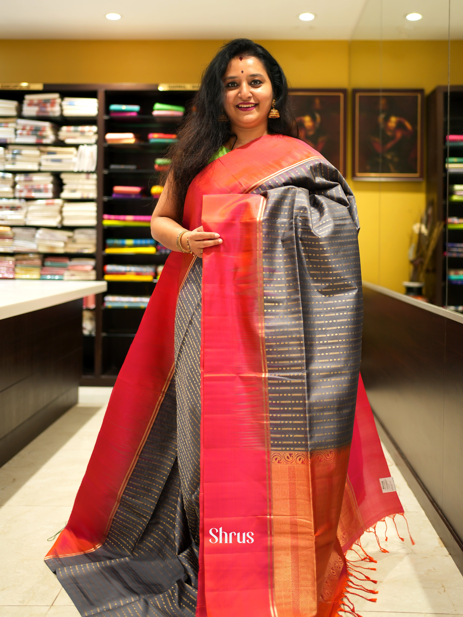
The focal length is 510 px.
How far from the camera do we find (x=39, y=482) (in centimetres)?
235

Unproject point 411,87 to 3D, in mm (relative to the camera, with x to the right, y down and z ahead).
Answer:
(894, -1095, 2541)

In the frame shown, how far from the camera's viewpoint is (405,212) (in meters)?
2.71

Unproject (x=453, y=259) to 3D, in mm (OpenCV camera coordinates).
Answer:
(845, -185, 1949)

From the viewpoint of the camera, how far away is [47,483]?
2.34m

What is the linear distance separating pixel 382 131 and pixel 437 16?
1339mm

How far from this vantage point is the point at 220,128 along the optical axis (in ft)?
4.98

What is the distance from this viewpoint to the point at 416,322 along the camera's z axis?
93.0 inches

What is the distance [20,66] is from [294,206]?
4142 millimetres

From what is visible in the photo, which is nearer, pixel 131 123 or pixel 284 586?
pixel 284 586

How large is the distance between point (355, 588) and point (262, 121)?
4.68ft

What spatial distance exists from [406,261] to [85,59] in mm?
3441

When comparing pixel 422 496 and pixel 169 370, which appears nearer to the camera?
pixel 169 370

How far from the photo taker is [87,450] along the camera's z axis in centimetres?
279

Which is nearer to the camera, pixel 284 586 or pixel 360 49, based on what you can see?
pixel 284 586

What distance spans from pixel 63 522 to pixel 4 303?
0.88 meters

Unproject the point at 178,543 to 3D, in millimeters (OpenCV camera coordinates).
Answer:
(-165, 726, 1584)

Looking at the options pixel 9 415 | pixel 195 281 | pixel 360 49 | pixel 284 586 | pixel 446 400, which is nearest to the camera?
pixel 284 586

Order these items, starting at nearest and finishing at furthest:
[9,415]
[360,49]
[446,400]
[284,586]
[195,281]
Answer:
[284,586] → [195,281] → [446,400] → [9,415] → [360,49]

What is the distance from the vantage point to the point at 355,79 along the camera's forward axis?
416cm

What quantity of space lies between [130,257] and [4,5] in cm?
211

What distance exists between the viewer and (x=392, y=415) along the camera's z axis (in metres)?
2.89

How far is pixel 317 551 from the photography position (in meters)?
1.27
